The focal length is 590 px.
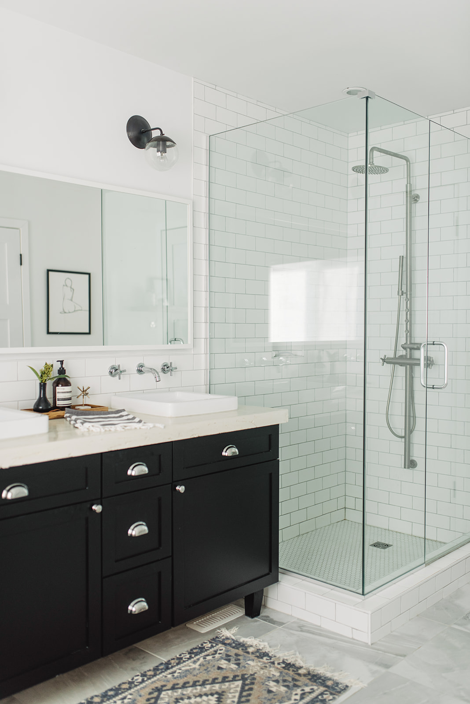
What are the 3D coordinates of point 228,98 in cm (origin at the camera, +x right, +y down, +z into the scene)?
(-4, -151, 351)

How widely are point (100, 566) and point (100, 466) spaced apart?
0.37 metres

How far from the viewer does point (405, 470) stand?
2.95 metres

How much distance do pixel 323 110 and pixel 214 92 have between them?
912 mm

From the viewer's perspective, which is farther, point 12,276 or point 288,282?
point 288,282

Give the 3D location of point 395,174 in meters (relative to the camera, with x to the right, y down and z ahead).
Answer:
(0.76, -0.84, 2.79)

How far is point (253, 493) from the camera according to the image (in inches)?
109

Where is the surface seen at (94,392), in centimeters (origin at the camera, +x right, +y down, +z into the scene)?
(-69, 20, 288)

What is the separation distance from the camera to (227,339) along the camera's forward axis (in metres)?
3.34

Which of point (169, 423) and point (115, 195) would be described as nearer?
point (169, 423)

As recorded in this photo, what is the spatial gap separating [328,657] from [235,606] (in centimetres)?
64

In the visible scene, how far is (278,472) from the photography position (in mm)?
2896

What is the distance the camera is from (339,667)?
2396 mm

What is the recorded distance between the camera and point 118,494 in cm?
221

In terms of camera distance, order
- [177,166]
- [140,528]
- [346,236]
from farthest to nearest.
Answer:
[177,166]
[346,236]
[140,528]

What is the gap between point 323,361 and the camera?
9.53ft

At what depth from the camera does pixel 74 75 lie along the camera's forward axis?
278 centimetres

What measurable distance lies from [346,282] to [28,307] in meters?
1.44

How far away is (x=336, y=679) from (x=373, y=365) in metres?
1.32

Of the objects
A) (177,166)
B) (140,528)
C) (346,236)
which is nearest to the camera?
(140,528)

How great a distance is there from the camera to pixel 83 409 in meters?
2.62

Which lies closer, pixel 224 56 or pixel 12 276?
pixel 12 276

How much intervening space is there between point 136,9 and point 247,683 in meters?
2.83
